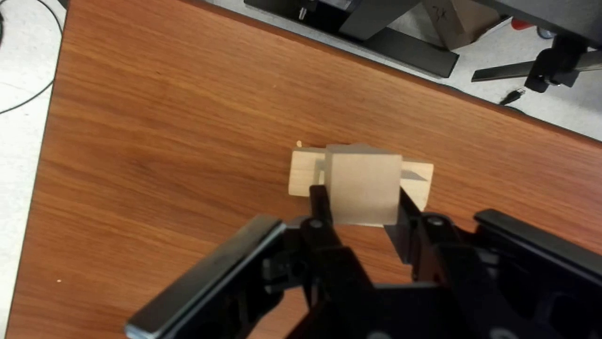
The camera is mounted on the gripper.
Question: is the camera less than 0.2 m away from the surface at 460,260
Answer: yes

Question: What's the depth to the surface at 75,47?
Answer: 0.25 m, roughly.

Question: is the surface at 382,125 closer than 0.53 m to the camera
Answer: yes

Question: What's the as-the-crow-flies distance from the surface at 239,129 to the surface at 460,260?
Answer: Just about 0.20 m.

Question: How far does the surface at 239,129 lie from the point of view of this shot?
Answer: 0.27 m, roughly.

